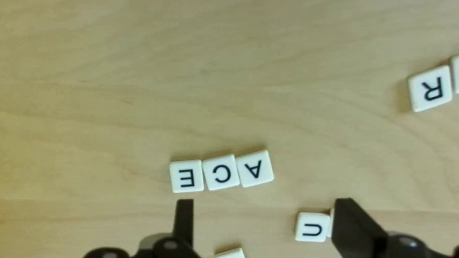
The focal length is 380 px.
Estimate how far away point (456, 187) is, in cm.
22.3
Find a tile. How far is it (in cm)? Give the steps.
Position in the image: (429, 84)
Endpoints: (425, 71), (436, 106)
Span in the image = sqrt((436 - 425)^2 + (106 - 71)^2) = 37 px
Actual span: about 2.0 cm
Depth = focal length * actual span / span in the image = 380 * 2.0 / 37 = 20.5 cm
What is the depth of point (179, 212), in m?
0.147
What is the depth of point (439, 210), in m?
0.230
